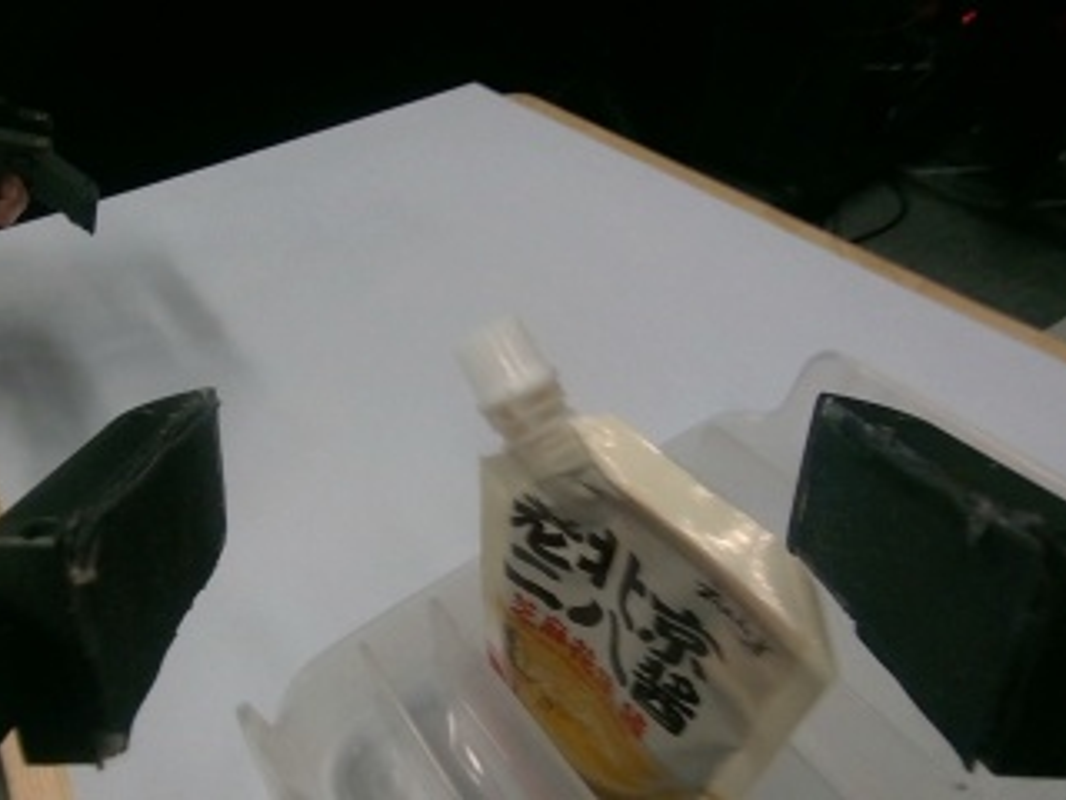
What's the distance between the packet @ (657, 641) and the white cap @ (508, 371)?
6.8 cm
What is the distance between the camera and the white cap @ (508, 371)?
15.8 cm
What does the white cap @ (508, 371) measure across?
1.6 cm
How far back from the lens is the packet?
15.8 cm
